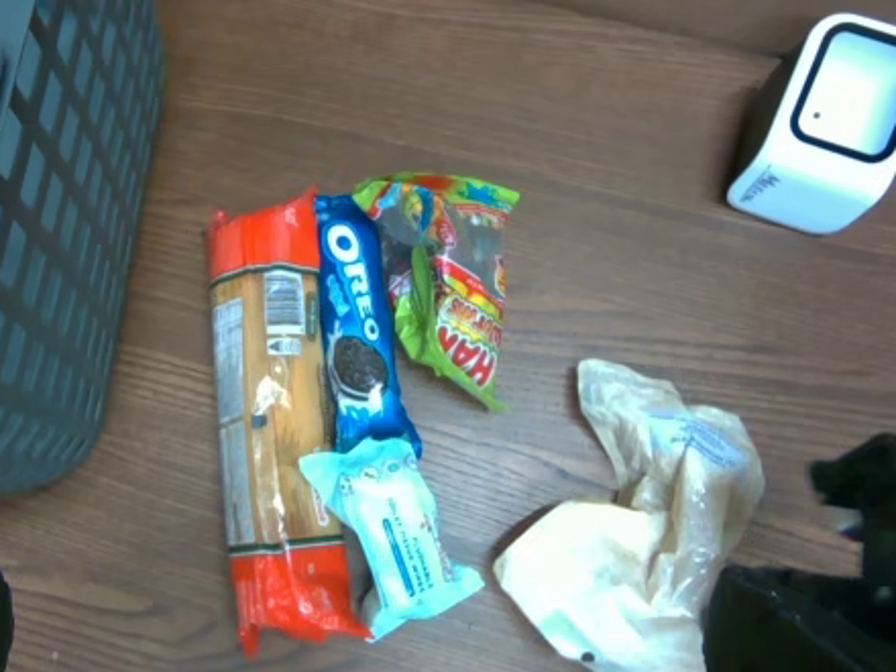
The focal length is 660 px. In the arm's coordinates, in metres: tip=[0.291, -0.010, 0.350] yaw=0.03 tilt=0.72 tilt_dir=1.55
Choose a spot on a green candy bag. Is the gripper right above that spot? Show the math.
Green candy bag: at (440, 214)
Where the gripper would land: (324, 561)
Error right in the image ≈ 0.072 m
Error up in the image ≈ 0.219 m
Image right, in the arm's axes = (cos(yaw), sin(yaw)) = (cos(0.03), sin(0.03)) = (1.000, 0.030)
Image up, in the arm's axes = (-sin(yaw), cos(yaw)) = (-0.030, 1.000)
Move = error right × image right + error up × image up = 0.072 × (1.000, 0.030) + 0.219 × (-0.030, 1.000) = (0.065, 0.221) m
New position = tip + move = (0.291, -0.010) + (0.065, 0.221) = (0.356, 0.211) m
Length of the move = √(0.065² + 0.221²) = 0.230 m
Lined up (within 0.02 m)? 0.230 ≥ 0.02, so no
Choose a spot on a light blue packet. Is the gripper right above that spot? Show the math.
Light blue packet: at (369, 481)
Where the gripper would land: (324, 561)
Error right in the image ≈ 0.026 m
Error up in the image ≈ 0.047 m
Image right, in the arm's axes = (cos(yaw), sin(yaw)) = (cos(0.03), sin(0.03)) = (1.000, 0.030)
Image up, in the arm's axes = (-sin(yaw), cos(yaw)) = (-0.030, 1.000)
Move = error right × image right + error up × image up = 0.026 × (1.000, 0.030) + 0.047 × (-0.030, 1.000) = (0.025, 0.048) m
New position = tip + move = (0.291, -0.010) + (0.025, 0.048) = (0.316, 0.038) m
Length of the move = √(0.025² + 0.048²) = 0.054 m
Lined up (within 0.02 m)? 0.054 ≥ 0.02, so no
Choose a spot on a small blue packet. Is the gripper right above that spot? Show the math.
Small blue packet: at (355, 312)
Where the gripper would land: (324, 561)
Error right in the image ≈ 0.018 m
Error up in the image ≈ 0.162 m
Image right, in the arm's axes = (cos(yaw), sin(yaw)) = (cos(0.03), sin(0.03)) = (1.000, 0.030)
Image up, in the arm's axes = (-sin(yaw), cos(yaw)) = (-0.030, 1.000)
Move = error right × image right + error up × image up = 0.018 × (1.000, 0.030) + 0.162 × (-0.030, 1.000) = (0.013, 0.163) m
New position = tip + move = (0.291, -0.010) + (0.013, 0.163) = (0.304, 0.153) m
Length of the move = √(0.013² + 0.163²) = 0.164 m
Lined up (within 0.02 m)? 0.164 ≥ 0.02, so no
